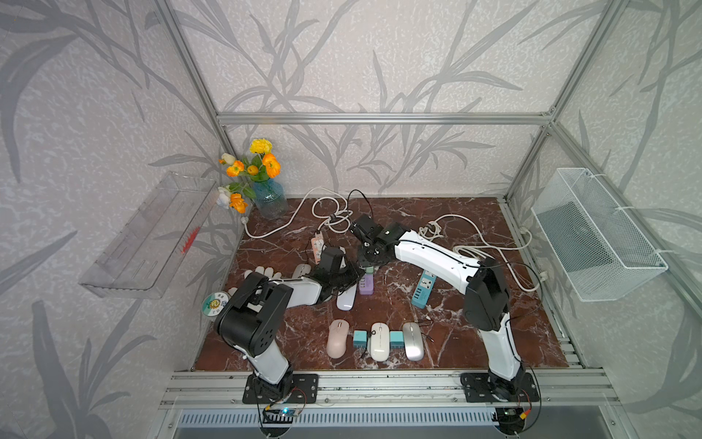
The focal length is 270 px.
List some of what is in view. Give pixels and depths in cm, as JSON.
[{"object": "short black usb cable", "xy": [422, 321], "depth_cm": 87.4}, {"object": "teal power strip", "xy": [420, 298], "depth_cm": 89.5}, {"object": "silver wireless mouse", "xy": [412, 334], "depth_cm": 82.7}, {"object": "pink wireless mouse", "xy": [338, 329], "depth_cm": 82.8}, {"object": "blue glass vase", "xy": [271, 203], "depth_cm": 108.5}, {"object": "grey wireless mouse", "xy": [301, 268], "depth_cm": 97.5}]
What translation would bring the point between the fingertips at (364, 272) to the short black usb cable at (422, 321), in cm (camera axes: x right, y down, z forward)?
19.0, 14.5, -7.3
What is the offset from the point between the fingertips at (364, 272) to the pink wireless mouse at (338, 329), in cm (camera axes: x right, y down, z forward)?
-7.7, 15.4, -11.9
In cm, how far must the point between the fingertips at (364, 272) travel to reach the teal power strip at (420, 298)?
21.0
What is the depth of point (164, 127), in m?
0.750
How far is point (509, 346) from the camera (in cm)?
59.4
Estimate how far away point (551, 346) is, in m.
0.827
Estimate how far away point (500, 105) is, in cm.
95.5
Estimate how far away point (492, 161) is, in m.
1.140
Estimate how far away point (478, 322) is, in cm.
54.1
